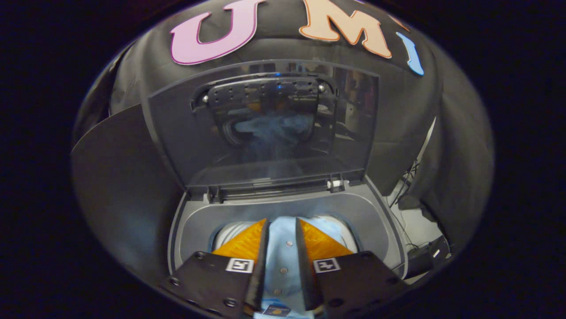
Distance (the surface at <275, 205>, the surface at <355, 109>) (centimeters): 21.1
how much farther the surface at <247, 166> is than the surface at <365, 107> (centimeters): 5.5
viewer distance to the surface at <182, 139> (centimeters): 18.5
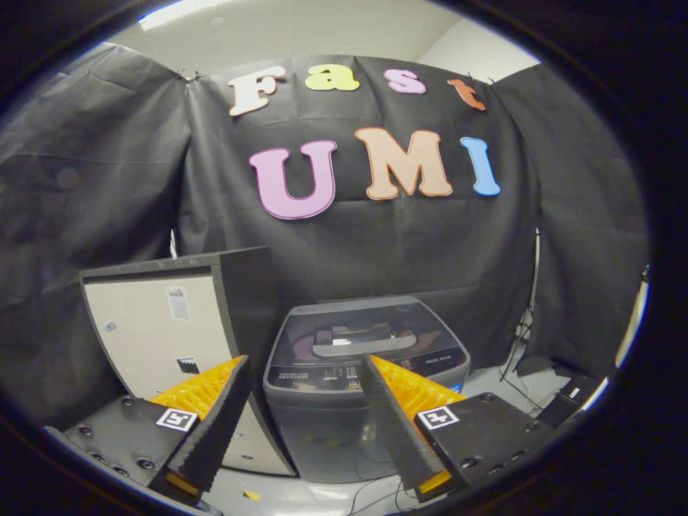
Distance (the surface at <246, 95>, the grey washing machine at <359, 403>) (centimeters): 112.8
viewer distance to the grey washing machine at <359, 403> (centimeters): 29.1
